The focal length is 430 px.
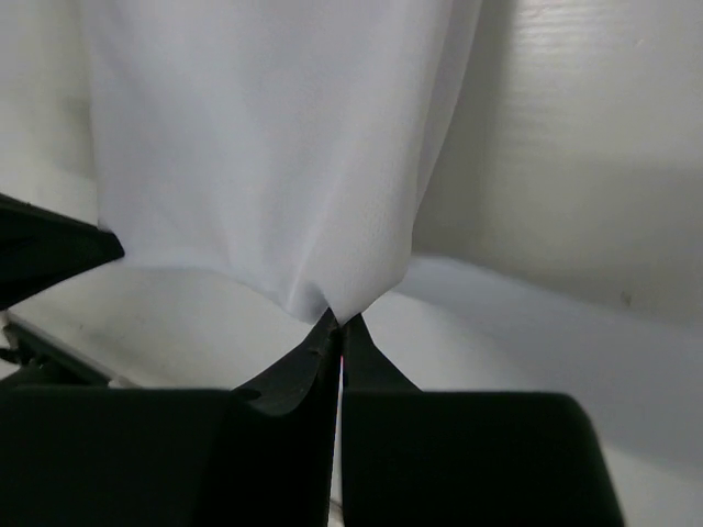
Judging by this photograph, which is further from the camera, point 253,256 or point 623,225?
point 253,256

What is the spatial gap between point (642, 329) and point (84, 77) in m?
0.280

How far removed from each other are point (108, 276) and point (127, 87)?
0.152 metres

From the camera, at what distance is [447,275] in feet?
0.537

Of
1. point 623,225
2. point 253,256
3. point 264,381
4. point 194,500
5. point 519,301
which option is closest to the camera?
point 194,500

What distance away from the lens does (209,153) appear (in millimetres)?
199

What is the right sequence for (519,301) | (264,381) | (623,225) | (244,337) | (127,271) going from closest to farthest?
(264,381)
(623,225)
(519,301)
(244,337)
(127,271)

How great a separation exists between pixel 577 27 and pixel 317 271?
0.356 feet

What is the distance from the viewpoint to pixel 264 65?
0.166 metres

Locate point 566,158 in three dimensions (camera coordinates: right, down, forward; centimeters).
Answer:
(6.1, -3.0, 12.7)

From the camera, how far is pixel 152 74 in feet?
0.655

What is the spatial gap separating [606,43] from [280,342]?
0.191 meters

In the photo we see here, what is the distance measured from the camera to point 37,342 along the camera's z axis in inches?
17.10

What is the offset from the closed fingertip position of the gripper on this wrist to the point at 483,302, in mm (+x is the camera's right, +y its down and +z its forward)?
(52, -3, 12)

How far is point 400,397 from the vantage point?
0.111 feet

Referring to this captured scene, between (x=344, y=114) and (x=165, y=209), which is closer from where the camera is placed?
(x=344, y=114)

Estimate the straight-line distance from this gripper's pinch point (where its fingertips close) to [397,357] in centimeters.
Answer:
5.6

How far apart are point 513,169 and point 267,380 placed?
0.099 metres

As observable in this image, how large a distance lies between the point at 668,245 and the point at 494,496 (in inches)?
4.90

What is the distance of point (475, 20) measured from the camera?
124 mm

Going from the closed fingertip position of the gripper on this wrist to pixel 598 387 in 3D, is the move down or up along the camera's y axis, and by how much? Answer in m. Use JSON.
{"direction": "down", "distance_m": 0.026}

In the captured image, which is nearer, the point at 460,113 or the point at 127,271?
the point at 460,113

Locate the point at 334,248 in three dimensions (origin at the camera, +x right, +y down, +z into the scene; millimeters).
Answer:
(-10, -4, 154)

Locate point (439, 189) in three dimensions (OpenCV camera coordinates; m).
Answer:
(0.028, -0.025, 0.151)

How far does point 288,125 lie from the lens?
171mm

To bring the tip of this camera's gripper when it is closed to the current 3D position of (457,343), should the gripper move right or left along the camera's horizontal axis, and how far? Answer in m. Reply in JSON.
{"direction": "right", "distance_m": 0.045}

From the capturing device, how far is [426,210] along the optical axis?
15.7cm
